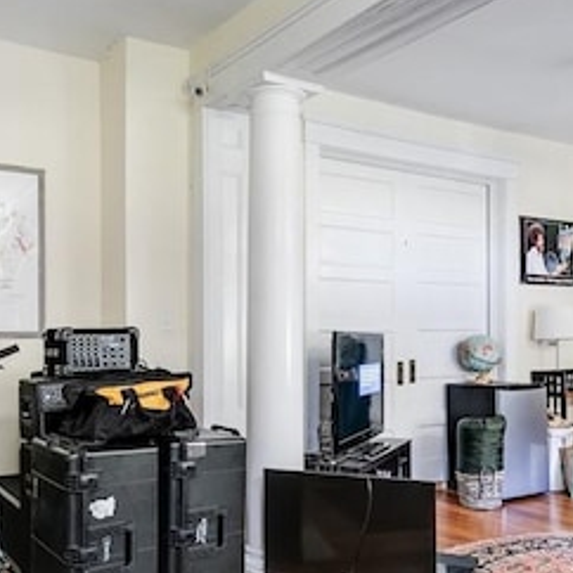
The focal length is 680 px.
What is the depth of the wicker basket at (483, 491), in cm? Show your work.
Edge pixels: (456, 492), (502, 492)
True span ≈ 30.9 cm
Span in the image = 502 - 456 = 46 px
Distance = focal length · true span / span in the image = 680 · 30.9 / 46 = 456.8 cm
